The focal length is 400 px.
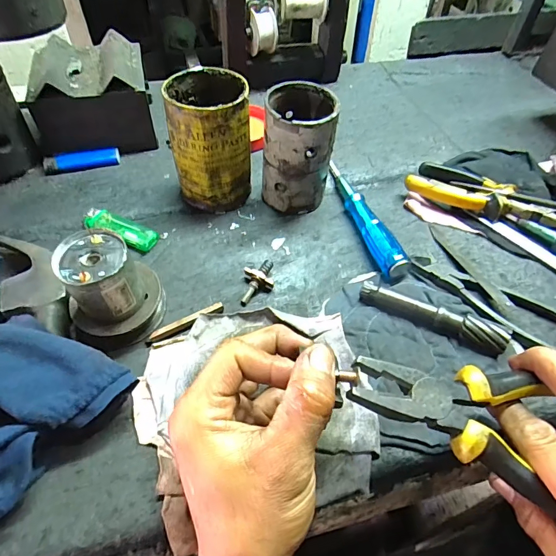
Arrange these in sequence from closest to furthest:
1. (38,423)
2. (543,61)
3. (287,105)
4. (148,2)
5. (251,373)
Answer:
(251,373) → (38,423) → (287,105) → (543,61) → (148,2)

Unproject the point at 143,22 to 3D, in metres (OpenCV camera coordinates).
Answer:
(-0.803, -1.530, 2.387)

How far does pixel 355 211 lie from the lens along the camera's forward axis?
408 millimetres

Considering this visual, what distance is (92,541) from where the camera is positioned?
0.796 ft

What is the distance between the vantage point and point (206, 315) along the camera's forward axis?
33.2 centimetres

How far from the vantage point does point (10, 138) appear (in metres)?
0.419

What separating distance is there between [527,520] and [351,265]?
0.228 metres

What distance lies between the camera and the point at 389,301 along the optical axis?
336 millimetres

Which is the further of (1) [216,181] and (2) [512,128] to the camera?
(2) [512,128]

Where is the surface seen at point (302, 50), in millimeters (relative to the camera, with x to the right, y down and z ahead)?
(35, -327, 574)

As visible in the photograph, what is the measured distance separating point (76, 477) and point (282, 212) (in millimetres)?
290

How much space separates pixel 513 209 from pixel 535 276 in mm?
73

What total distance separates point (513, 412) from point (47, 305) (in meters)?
0.342

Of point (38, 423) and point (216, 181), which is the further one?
point (216, 181)

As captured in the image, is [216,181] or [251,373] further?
[216,181]

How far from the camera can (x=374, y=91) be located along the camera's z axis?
1.961 feet

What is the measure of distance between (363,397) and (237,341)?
7.6cm

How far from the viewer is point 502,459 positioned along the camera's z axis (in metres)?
0.217

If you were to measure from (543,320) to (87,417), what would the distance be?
1.187ft

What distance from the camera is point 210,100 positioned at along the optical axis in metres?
0.392

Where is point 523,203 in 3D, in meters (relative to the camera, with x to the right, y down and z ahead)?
(0.243, -0.074, 0.397)

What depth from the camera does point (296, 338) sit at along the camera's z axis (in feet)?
0.826

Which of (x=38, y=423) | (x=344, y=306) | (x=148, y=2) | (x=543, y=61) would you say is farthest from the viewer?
(x=148, y=2)
